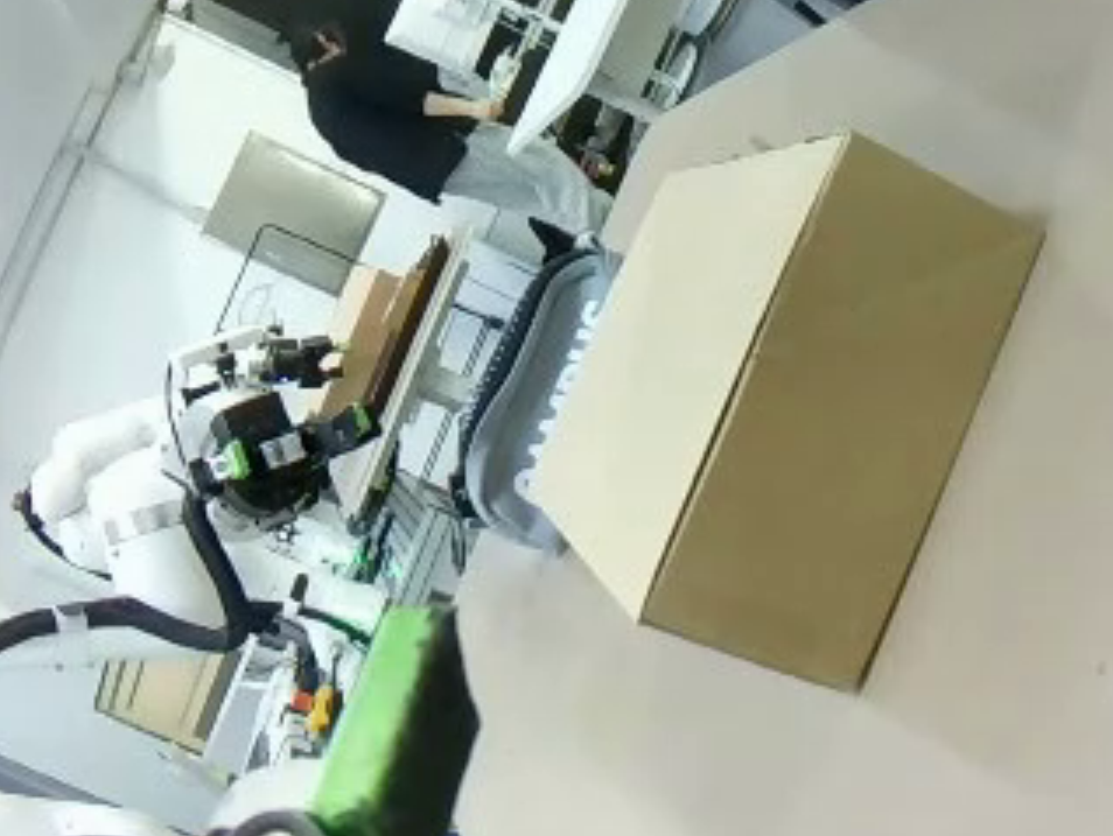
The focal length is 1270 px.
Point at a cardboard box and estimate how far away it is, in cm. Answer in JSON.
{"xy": [803, 323], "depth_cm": 43.9}
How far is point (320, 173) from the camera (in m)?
5.76
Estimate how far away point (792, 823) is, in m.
0.43
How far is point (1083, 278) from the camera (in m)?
0.42
